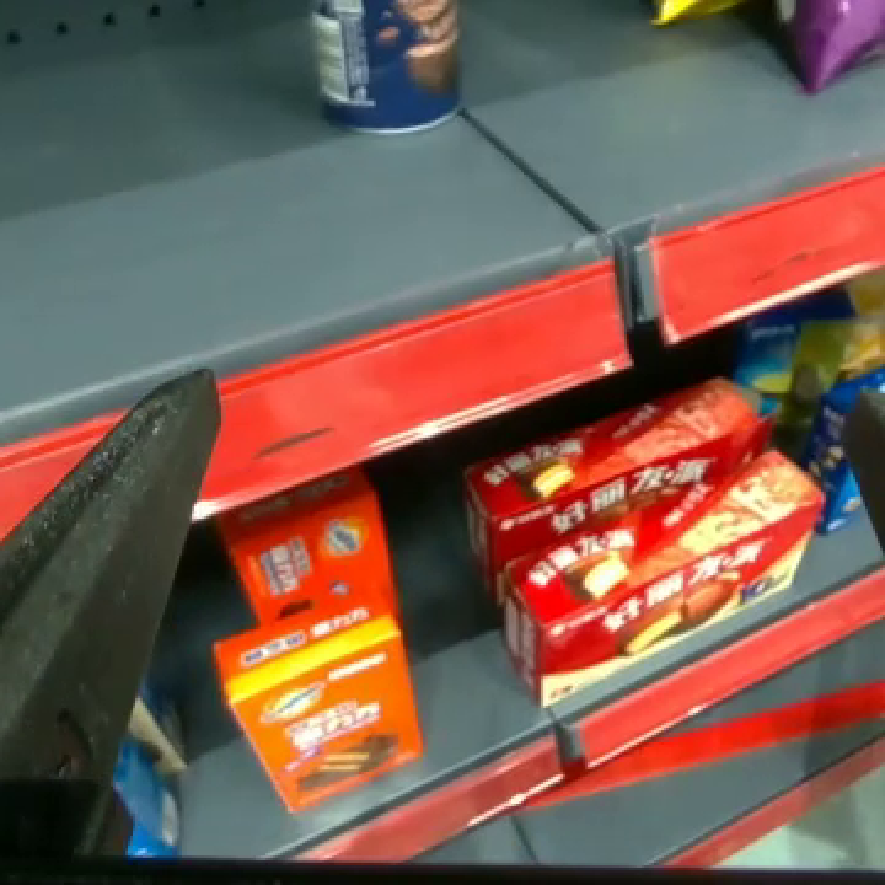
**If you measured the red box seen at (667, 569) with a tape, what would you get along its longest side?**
Approximately 25.0 centimeters

